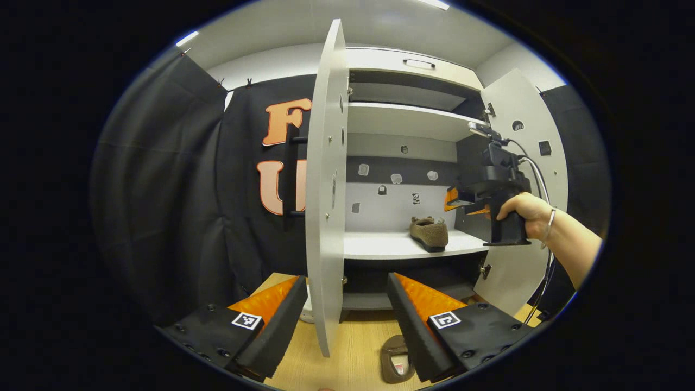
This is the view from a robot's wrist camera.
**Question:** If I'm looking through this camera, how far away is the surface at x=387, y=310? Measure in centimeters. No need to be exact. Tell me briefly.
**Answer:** Estimated at 51 cm.

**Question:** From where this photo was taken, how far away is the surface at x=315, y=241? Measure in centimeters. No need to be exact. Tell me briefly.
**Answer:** Around 16 cm.

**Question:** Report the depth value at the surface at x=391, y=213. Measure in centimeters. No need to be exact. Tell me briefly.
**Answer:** Looks like 70 cm.

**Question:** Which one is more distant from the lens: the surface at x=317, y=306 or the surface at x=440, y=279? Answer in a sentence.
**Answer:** It would be the surface at x=440, y=279.

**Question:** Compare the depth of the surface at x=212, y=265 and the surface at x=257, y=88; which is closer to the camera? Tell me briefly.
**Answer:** the surface at x=212, y=265

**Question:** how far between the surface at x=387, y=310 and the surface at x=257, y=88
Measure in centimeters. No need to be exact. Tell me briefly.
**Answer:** Estimated: 157 cm.

